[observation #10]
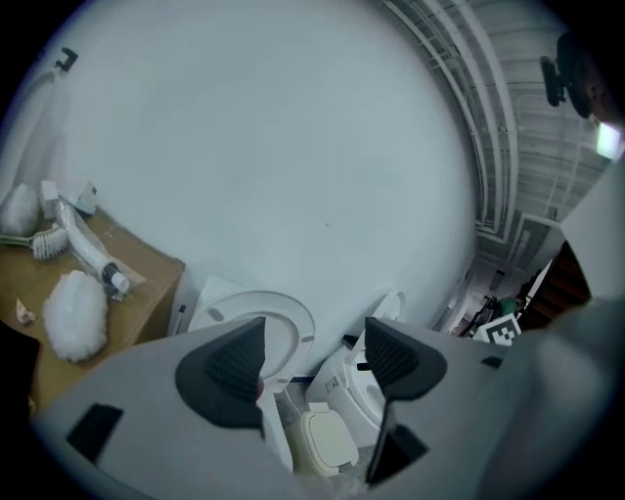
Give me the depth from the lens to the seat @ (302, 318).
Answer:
Close to 0.400 metres.
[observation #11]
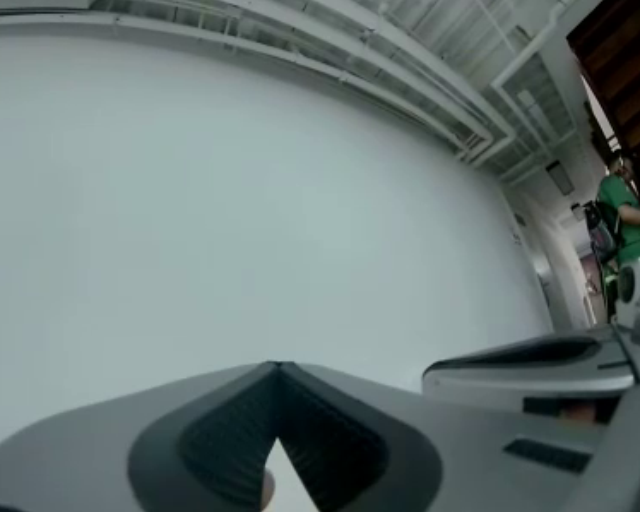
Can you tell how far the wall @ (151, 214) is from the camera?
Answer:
0.621 metres from the camera.
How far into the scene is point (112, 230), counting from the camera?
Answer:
The camera is 0.543 metres from point (112, 230).
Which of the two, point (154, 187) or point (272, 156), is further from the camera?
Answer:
Point (272, 156) is more distant.
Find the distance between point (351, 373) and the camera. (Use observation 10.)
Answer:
Looks like 0.680 metres.
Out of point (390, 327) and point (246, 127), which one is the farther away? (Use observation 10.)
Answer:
That would be point (246, 127).
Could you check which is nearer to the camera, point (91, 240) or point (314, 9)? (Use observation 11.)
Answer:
That's point (91, 240).
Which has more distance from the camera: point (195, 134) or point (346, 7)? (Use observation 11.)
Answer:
Point (346, 7) is further away.
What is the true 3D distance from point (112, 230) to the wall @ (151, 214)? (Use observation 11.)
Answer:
The distance is about 0.118 metres.
